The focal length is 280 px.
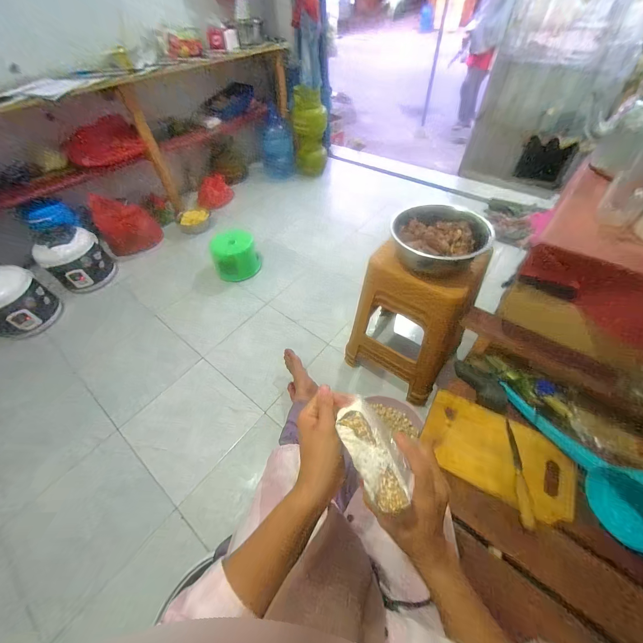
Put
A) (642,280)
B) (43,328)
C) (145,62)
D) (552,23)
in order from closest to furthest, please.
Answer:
(642,280) → (43,328) → (145,62) → (552,23)

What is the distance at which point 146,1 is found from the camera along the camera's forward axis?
1.444 m

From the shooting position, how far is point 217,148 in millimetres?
2104

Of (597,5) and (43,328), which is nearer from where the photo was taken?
(43,328)

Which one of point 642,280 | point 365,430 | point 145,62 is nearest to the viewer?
point 365,430

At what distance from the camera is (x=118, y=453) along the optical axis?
881 mm

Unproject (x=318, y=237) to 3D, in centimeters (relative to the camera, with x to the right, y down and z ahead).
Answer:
(-2.2, -61.6, 207.9)

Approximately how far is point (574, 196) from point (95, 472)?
62.23 inches

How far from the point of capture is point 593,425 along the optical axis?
635mm

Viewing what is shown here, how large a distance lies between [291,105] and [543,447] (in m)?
2.642

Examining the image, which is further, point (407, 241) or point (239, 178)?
point (239, 178)

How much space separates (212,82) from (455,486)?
8.166 feet

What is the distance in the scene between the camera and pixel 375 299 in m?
0.890

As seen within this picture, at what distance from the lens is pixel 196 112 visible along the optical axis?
6.131ft

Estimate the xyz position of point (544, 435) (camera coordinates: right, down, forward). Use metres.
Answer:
(0.489, 0.249, 0.621)

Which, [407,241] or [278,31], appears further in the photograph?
[278,31]

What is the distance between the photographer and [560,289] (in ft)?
2.012

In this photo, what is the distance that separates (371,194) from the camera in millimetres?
2591

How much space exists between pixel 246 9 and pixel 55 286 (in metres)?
1.969

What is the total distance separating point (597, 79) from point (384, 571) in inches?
110.79

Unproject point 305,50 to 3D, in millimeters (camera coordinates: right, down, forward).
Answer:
(-118, -1946, 2028)

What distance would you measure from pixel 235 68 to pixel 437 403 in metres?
2.406

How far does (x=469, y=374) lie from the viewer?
73.6 centimetres
